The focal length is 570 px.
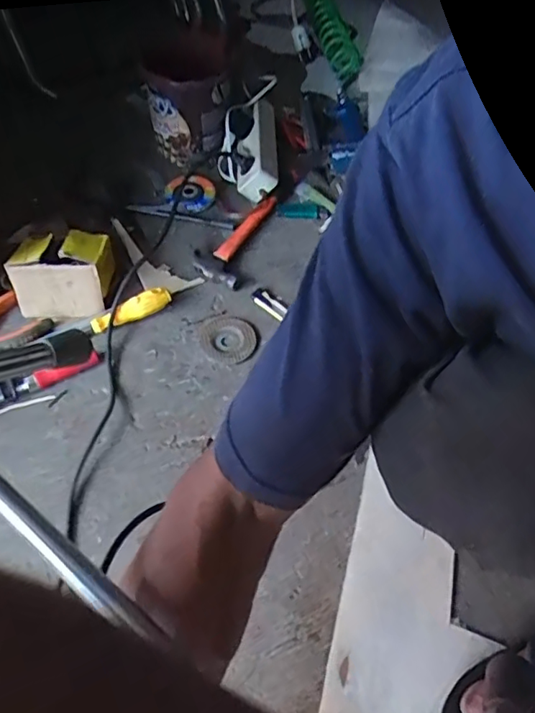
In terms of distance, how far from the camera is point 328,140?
3.292ft

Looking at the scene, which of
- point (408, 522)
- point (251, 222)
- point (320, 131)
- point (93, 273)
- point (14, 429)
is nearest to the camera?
point (408, 522)

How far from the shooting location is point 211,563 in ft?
1.038

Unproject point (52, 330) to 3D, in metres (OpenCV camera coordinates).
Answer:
(-0.284, -0.035, 0.750)

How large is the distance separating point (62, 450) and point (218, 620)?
1.298 feet

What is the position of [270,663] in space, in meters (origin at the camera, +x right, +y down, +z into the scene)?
(0.003, 0.287, 0.529)

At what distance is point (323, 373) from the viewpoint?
0.287 meters

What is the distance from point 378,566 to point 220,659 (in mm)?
288

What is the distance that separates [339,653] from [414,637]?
0.076 meters

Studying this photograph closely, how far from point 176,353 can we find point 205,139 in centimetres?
41.6

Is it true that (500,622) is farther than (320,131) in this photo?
No

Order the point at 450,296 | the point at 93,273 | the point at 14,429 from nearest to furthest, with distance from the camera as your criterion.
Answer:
the point at 450,296 < the point at 14,429 < the point at 93,273

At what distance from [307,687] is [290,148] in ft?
2.681

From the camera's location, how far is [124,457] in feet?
2.129

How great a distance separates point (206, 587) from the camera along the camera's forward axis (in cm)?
31.5

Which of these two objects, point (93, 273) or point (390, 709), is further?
point (93, 273)

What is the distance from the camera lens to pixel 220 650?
0.326 meters

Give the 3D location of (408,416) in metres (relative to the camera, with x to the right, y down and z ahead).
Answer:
(0.070, 0.030, 0.283)

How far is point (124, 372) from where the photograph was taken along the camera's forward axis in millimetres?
714

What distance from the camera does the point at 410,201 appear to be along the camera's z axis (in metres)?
0.243

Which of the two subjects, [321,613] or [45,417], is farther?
[45,417]

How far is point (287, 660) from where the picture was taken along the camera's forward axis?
1.745ft

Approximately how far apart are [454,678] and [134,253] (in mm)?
679
